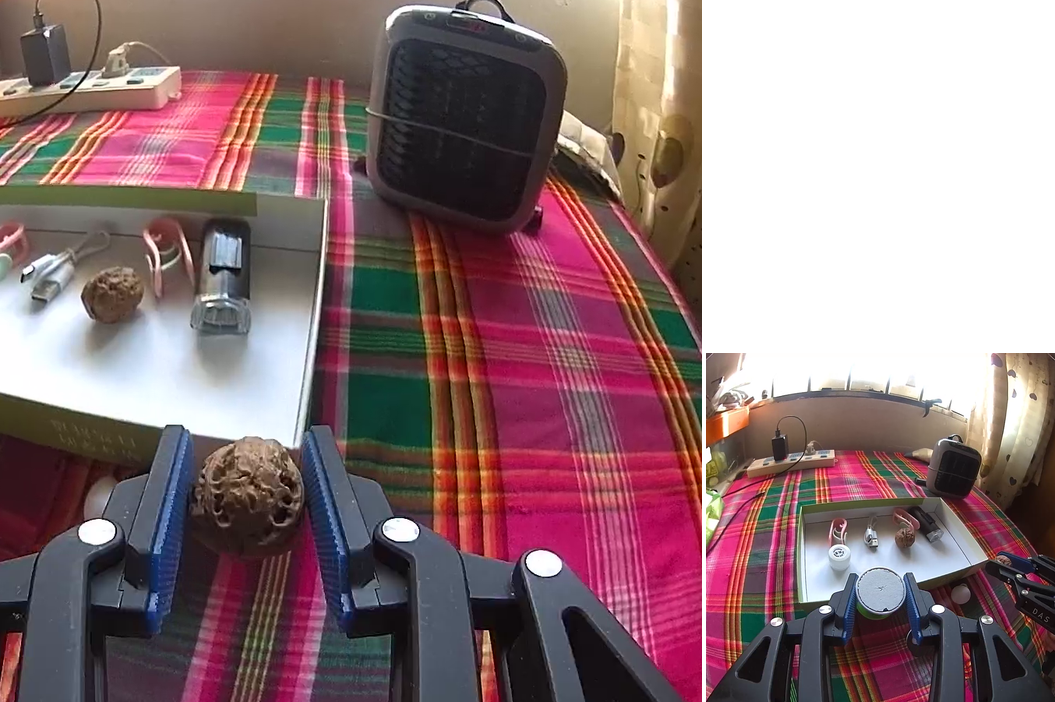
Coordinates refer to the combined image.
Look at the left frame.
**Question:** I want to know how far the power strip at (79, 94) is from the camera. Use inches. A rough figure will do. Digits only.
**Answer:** 15

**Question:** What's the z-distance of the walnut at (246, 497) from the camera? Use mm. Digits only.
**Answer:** 99

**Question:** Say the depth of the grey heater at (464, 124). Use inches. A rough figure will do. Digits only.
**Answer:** 10

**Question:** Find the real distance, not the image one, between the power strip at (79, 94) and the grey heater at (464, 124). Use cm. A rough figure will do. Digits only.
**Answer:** 38

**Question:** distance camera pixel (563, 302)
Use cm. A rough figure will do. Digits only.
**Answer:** 27

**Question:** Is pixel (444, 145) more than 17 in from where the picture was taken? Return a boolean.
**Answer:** false

